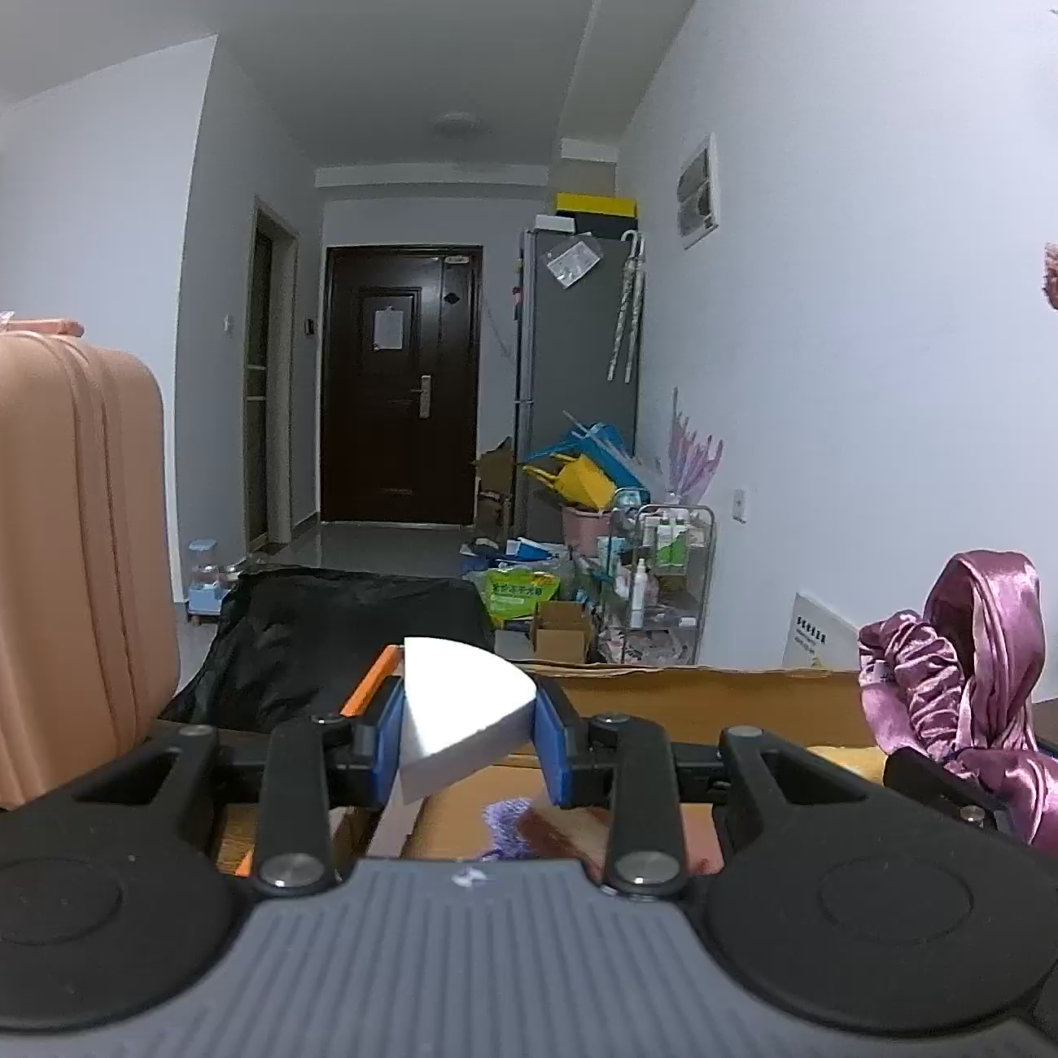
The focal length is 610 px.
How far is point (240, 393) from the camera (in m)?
2.995
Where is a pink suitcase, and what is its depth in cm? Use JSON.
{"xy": [2, 622], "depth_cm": 19.1}
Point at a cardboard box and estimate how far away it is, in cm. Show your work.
Location: (563, 626)
Endpoints: (531, 632), (592, 632)
Size in the image = 592 - 531 = 61 px
Actual size ~ 21.4 cm
Distance from the camera = focal length * actual size / size in the image = 610 * 21.4 / 61 = 214.0 cm
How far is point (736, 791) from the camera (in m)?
0.083
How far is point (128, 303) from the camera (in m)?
2.142
